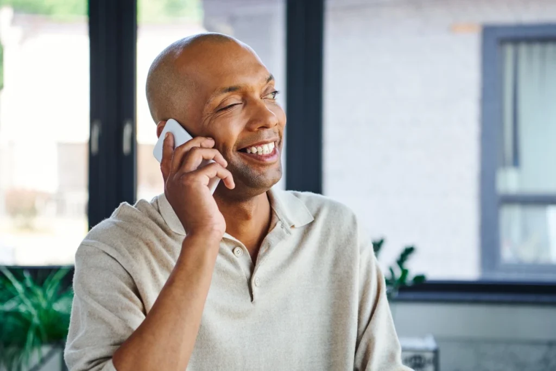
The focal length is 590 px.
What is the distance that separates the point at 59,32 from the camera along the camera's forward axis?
305 cm

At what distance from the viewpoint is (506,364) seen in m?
2.77

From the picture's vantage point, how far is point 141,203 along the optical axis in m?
1.26

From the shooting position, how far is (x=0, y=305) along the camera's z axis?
8.78 feet

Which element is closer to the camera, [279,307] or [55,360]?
[279,307]

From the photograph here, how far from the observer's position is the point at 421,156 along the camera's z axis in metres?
3.08

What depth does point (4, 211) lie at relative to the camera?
3.14 metres

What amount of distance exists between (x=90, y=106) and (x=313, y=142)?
45.5 inches

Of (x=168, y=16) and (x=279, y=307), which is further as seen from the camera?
(x=168, y=16)

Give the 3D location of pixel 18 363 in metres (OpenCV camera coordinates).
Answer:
(-1.17, 0.81, 2.66)

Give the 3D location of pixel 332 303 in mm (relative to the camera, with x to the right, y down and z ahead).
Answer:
(119, 261, 1296)

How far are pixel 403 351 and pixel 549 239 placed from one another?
117 cm

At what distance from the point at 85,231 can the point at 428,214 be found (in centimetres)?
180

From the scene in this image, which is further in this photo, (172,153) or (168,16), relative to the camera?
(168,16)

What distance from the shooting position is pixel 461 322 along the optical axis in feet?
9.23

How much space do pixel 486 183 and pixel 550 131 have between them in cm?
43

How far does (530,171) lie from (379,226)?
844 millimetres

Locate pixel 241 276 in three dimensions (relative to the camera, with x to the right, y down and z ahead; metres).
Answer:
(-0.08, 0.19, 1.22)

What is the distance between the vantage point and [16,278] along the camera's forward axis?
3029 millimetres

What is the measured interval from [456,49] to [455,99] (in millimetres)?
268

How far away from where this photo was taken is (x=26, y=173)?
313 centimetres
